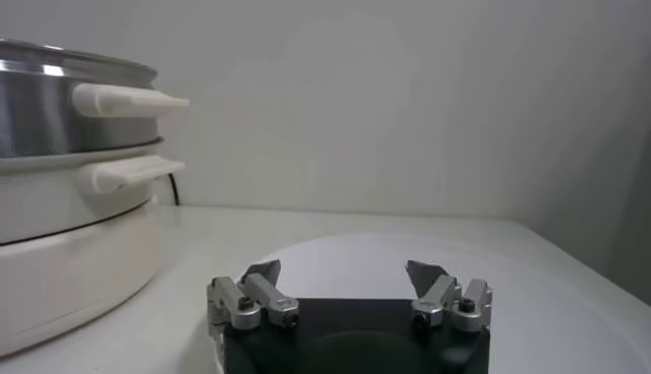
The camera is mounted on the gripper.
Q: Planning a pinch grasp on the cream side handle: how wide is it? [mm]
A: I'd put it at 23 mm.
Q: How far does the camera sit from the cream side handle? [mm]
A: About 250 mm from the camera.
